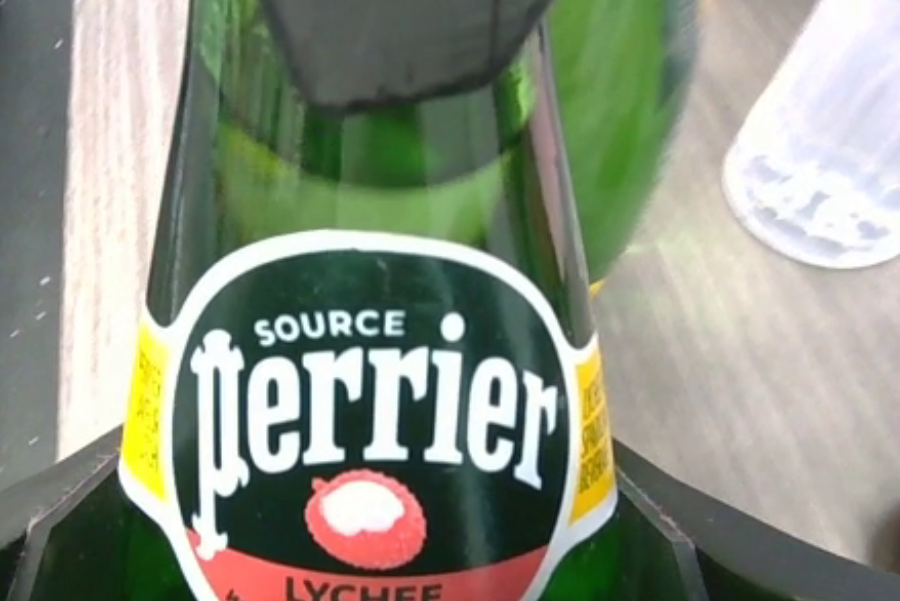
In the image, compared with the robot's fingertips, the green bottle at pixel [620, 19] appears higher.
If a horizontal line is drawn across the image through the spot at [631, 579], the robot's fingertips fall above it.
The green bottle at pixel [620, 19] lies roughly 0.09 m from the fingertips.
